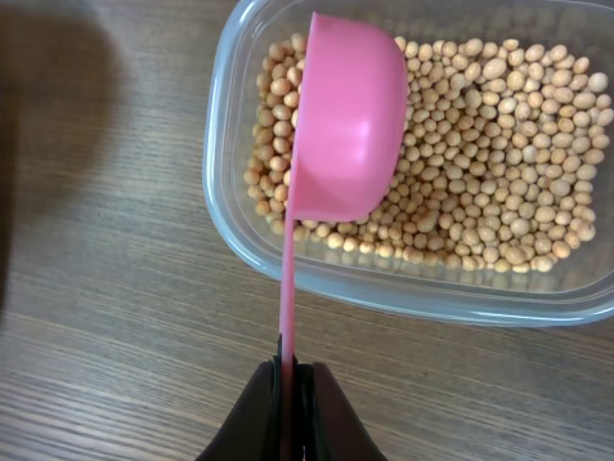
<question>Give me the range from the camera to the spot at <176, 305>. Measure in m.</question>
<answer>approx. 0.234 m</answer>
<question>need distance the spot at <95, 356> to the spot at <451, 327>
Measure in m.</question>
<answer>approx. 0.203 m</answer>
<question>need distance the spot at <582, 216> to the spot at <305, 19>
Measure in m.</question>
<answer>approx. 0.132 m</answer>
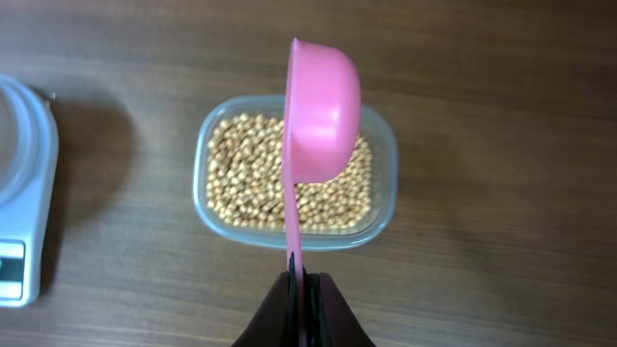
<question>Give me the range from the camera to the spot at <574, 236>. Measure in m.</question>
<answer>approx. 0.313 m</answer>
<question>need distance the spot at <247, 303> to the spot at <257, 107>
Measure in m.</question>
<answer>approx. 0.186 m</answer>
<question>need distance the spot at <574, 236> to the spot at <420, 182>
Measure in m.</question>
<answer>approx. 0.163 m</answer>
